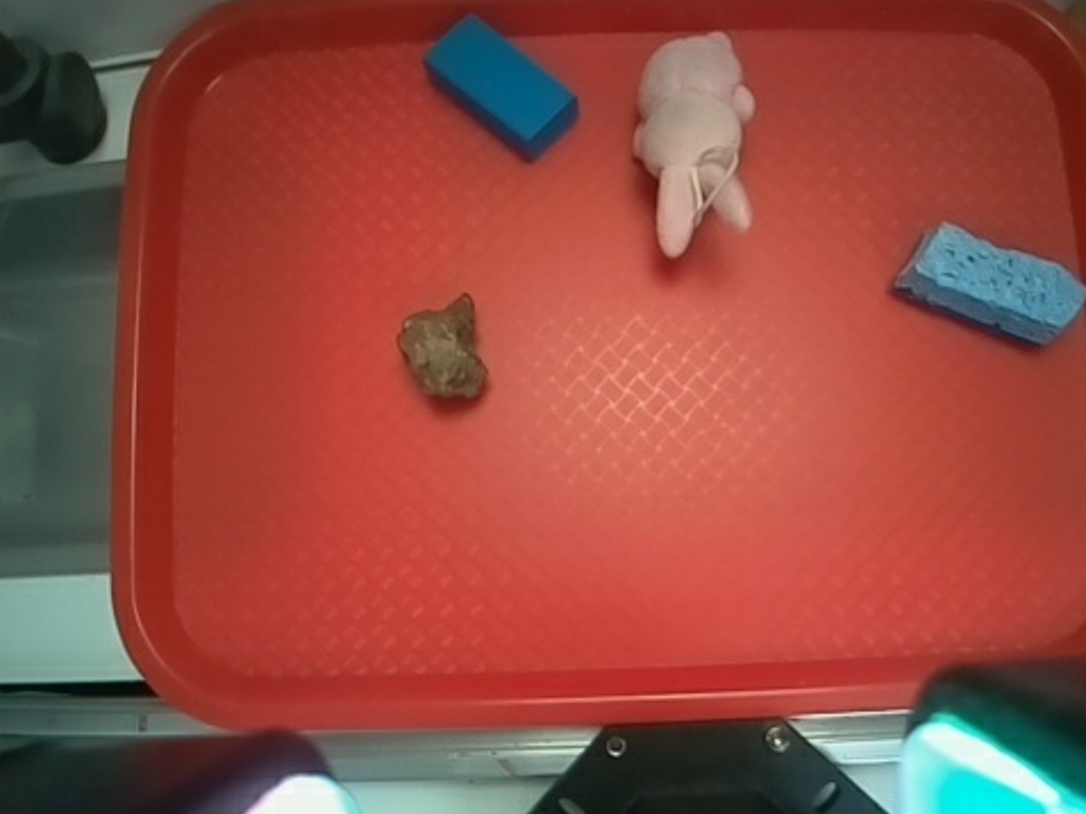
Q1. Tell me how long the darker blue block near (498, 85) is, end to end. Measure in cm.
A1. 6.6

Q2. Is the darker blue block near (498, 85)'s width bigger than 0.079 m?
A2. no

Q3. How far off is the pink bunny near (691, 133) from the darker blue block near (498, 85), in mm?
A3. 87

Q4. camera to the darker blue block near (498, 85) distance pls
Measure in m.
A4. 0.305

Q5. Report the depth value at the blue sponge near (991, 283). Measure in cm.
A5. 29.4

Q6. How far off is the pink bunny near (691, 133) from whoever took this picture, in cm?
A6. 28.6

